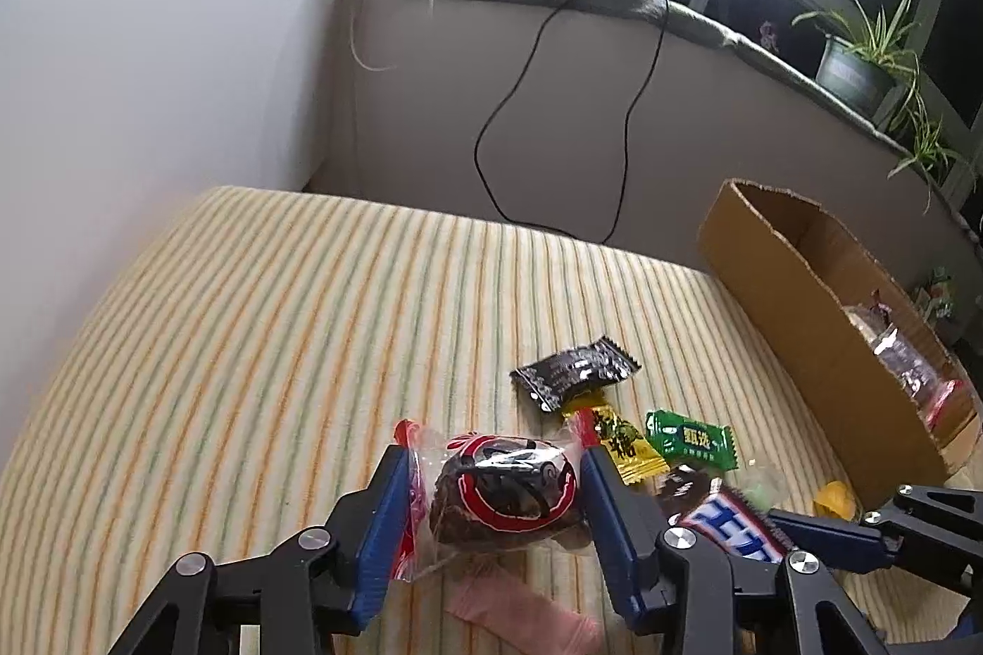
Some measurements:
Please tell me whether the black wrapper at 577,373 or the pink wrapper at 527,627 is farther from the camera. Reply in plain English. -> I'd go with the black wrapper.
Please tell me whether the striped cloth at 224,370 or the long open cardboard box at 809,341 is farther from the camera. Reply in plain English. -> I'd go with the long open cardboard box.
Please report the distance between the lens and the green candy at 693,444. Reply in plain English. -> It's roughly 171 millimetres from the lens.
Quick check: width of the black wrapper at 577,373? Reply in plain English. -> Approximately 22 millimetres.
